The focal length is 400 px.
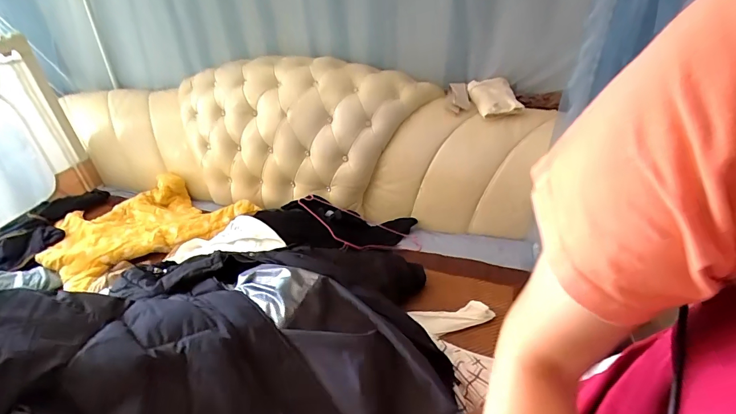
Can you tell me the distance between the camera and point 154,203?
4.490ft

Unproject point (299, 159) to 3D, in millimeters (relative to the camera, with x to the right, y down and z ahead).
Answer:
(-217, -148, 1248)

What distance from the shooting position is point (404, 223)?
1.225 meters

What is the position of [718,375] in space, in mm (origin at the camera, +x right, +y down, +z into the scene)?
(203, 98, 229)

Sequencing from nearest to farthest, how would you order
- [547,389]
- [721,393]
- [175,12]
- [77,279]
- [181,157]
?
[721,393] → [547,389] → [77,279] → [175,12] → [181,157]

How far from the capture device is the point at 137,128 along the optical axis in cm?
138.3

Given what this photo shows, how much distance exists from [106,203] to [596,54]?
1522 mm

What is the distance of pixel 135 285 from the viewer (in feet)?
2.433

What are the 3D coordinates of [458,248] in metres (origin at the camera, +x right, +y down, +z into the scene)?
(0.267, 0.123, 1.161)

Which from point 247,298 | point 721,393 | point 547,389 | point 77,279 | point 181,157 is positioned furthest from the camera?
point 181,157

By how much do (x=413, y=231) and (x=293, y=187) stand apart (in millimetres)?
411

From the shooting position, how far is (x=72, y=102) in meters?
1.370

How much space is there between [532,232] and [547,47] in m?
0.565

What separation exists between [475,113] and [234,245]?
2.656ft

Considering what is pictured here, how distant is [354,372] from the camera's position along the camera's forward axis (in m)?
0.540

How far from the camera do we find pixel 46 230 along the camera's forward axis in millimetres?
1208

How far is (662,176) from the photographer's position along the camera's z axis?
18.7cm

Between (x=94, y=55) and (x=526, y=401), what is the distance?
1.767 metres

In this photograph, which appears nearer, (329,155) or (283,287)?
(283,287)

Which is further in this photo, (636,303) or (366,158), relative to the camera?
(366,158)

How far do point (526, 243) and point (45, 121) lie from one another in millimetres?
1543

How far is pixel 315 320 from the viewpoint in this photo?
59.6 cm

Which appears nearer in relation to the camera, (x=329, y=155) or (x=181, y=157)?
(x=329, y=155)
